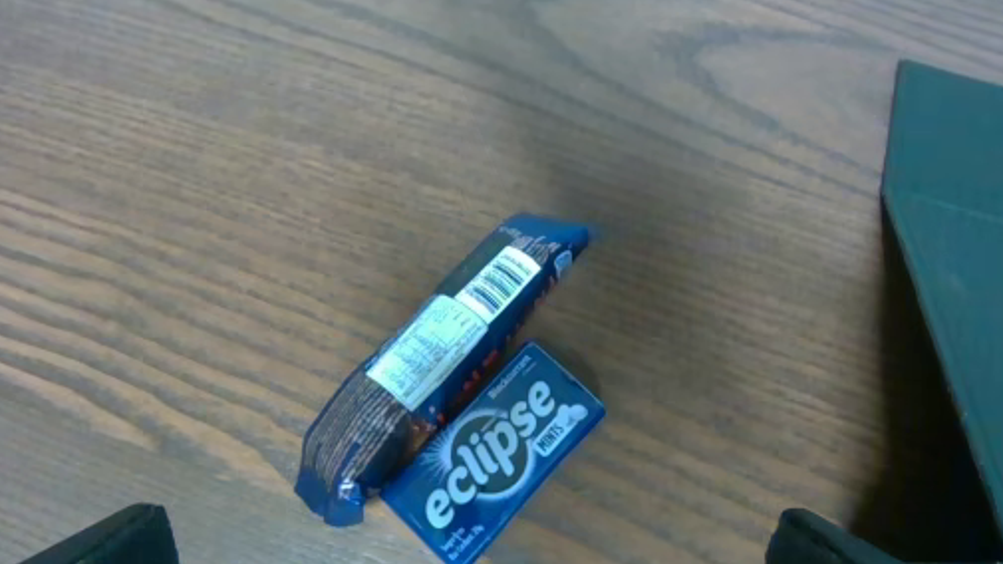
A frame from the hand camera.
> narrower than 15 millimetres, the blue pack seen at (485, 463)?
No.
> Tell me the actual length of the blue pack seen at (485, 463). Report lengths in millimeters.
Approx. 75 millimetres.
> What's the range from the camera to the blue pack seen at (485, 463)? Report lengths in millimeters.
Approx. 218 millimetres.
